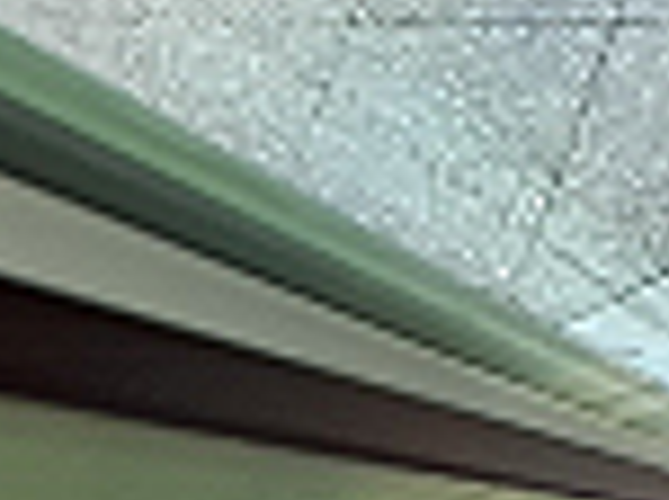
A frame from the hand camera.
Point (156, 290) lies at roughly 5.9 inches from the camera.
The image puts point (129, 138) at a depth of 6.1 inches.
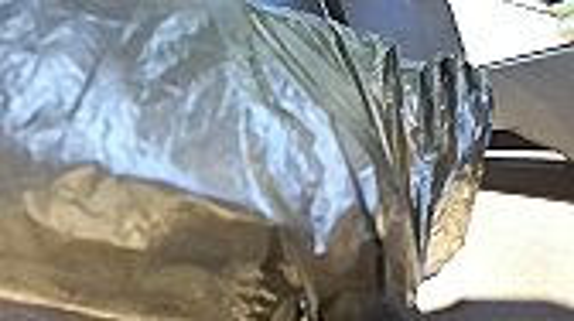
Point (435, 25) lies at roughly 22.9 inches from the camera.
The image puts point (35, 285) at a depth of 3.7 inches.
